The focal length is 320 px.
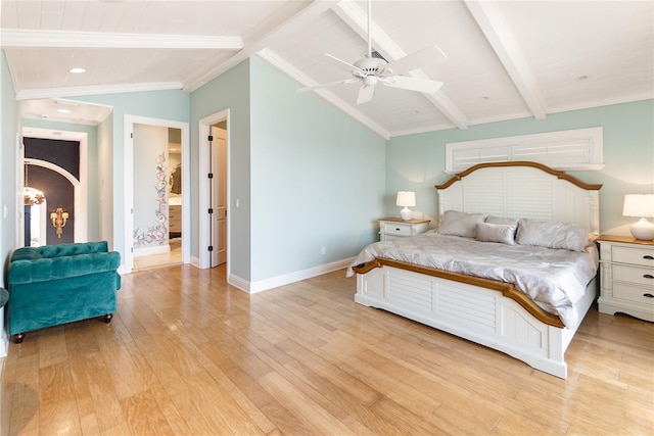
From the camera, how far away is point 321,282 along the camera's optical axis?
14.9 ft

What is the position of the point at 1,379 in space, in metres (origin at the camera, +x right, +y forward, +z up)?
(-2.22, 2.21, -1.10)

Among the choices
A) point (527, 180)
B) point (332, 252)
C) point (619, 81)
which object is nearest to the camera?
point (619, 81)

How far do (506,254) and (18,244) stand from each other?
19.4 ft

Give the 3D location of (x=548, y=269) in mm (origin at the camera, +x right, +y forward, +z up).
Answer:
(1809, 2641, -418)

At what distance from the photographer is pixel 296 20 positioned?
3.11 metres

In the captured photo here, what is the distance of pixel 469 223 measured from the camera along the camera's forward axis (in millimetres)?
4371

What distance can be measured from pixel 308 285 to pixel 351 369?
2090mm

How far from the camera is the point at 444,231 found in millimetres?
4555

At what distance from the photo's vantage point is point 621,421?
1.83 meters

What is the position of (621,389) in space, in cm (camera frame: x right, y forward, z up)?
(194, 212, -113)

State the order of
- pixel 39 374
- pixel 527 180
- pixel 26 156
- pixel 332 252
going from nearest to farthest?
1. pixel 39 374
2. pixel 527 180
3. pixel 332 252
4. pixel 26 156

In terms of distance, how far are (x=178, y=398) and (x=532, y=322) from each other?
2550 mm

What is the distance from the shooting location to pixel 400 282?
10.9 feet

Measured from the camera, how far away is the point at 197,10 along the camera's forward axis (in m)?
2.83

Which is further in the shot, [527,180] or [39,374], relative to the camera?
[527,180]

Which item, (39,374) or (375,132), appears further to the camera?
(375,132)

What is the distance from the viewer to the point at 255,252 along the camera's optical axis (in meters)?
4.14

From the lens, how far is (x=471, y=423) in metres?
1.83

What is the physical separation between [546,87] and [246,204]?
151 inches

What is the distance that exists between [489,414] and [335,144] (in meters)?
4.05

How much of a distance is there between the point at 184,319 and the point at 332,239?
2514 millimetres

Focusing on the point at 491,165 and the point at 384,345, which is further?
the point at 491,165
